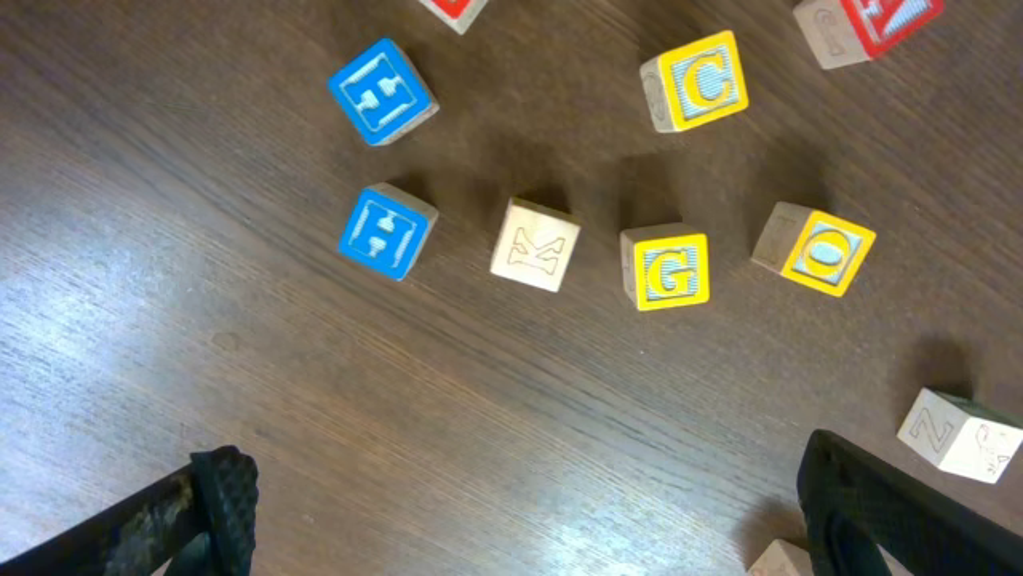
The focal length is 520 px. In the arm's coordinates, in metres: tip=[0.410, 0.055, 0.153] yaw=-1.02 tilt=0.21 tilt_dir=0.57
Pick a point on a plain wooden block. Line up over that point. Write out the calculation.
Plain wooden block: pixel (537, 237)
Going straight down, the gripper lands at: (511, 276)
Gap right in the image: about 0.011 m
Gap up in the image: about 0.024 m
Image right, in the arm's axes = (cos(yaw), sin(yaw)) = (cos(-1.02), sin(-1.02)) = (0.523, -0.852)
Image up, in the arm's axes = (-sin(yaw), cos(yaw)) = (0.852, 0.523)
Move = gap right * image right + gap up * image up = 0.011 * (0.523, -0.852) + 0.024 * (0.852, 0.523) = (0.026, 0.003) m
Target = tip + move = (0.410, 0.055) + (0.026, 0.003) = (0.436, 0.058) m
Distance to move = sqrt(0.026^2 + 0.003^2) = 0.026 m
Lined up before moving (within 0.02 m)? 0.026 >= 0.02, so no
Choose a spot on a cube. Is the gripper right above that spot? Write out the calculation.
Cube: pixel (811, 245)
Going straight down, the gripper lands at: (511, 276)
Gap right in the image: about 0.126 m
Gap up in the image: about 0.021 m
Image right, in the arm's axes = (cos(yaw), sin(yaw)) = (cos(-1.02), sin(-1.02)) = (0.523, -0.852)
Image up, in the arm's axes = (-sin(yaw), cos(yaw)) = (0.852, 0.523)
Move = gap right * image right + gap up * image up = 0.126 * (0.523, -0.852) + 0.021 * (0.852, 0.523) = (0.084, -0.096) m
Target = tip + move = (0.410, 0.055) + (0.084, -0.096) = (0.494, -0.041) m
Distance to move = sqrt(0.084^2 + (-0.096)^2) = 0.128 m
Lined up (within 0.02 m)? 0.128 >= 0.02, so no
